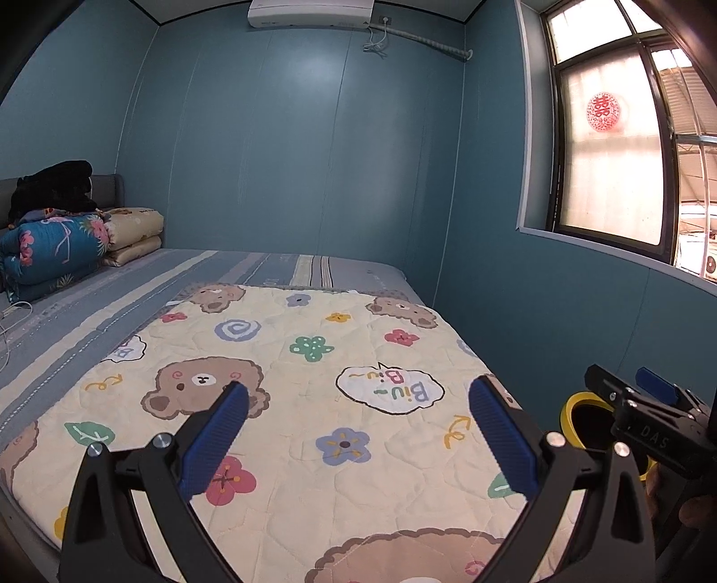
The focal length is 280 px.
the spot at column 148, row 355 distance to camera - 0.5 metres
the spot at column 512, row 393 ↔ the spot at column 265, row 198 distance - 1.8 metres
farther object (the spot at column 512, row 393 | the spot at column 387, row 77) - the spot at column 387, row 77
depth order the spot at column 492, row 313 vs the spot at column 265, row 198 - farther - the spot at column 265, row 198
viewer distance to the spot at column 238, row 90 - 1.4 metres
